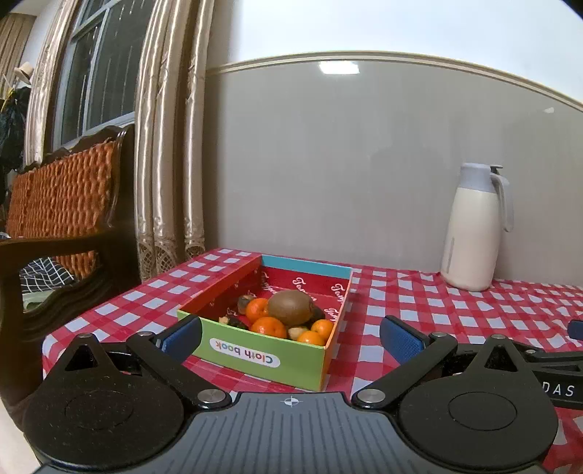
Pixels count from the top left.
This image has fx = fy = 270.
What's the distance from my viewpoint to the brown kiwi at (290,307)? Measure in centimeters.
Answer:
Approx. 31.3cm.
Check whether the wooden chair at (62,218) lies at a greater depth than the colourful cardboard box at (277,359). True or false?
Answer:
True.
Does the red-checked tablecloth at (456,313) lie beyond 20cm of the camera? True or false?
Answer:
True.
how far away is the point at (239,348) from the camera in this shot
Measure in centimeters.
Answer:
Approx. 25.3cm.
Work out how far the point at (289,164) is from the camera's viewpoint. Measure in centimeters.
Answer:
Approx. 68.3cm.
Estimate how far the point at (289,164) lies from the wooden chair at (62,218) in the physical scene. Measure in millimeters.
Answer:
Approx. 900mm.
